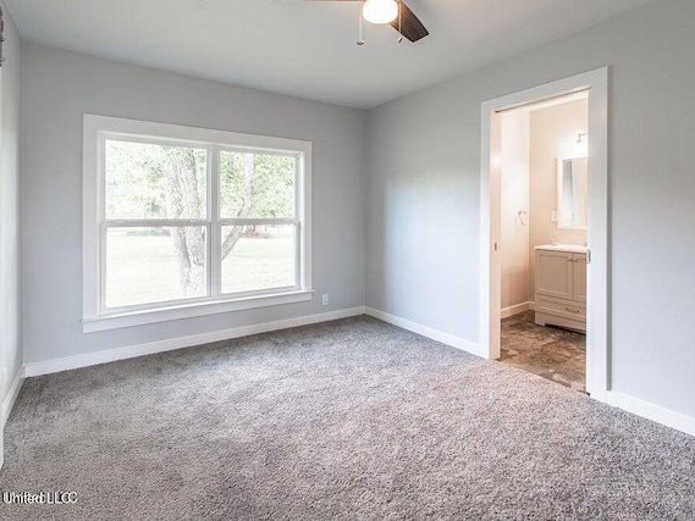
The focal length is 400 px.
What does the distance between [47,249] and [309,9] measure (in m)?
2.65

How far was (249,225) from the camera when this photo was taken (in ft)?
13.7

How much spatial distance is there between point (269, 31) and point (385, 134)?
6.59 ft

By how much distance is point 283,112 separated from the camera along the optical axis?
4220mm

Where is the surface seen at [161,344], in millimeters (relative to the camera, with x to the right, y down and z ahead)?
(-1691, 769, 3647)

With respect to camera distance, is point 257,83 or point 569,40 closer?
point 569,40

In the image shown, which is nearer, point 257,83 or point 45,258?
point 45,258

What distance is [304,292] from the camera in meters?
4.49

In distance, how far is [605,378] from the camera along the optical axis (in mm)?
2587

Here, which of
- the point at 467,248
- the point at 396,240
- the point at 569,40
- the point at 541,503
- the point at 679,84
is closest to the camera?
the point at 541,503

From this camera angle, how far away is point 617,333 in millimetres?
2552

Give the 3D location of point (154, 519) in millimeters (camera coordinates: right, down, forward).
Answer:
(-772, 1038, 1603)

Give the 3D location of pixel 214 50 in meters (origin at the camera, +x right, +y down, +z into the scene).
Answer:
(-1.04, -1.64, 3.11)

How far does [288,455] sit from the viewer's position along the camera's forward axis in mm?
2033

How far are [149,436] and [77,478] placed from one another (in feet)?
1.32

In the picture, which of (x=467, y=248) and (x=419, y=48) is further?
(x=467, y=248)

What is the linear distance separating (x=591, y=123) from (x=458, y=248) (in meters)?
1.47

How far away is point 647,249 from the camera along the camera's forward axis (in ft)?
7.85

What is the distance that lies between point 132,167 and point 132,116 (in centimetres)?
43

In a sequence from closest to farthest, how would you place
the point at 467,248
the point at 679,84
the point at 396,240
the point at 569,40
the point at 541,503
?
the point at 541,503
the point at 679,84
the point at 569,40
the point at 467,248
the point at 396,240

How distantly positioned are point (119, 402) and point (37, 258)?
1.36 metres

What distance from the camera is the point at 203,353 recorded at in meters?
3.59

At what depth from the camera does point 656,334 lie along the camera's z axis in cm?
237
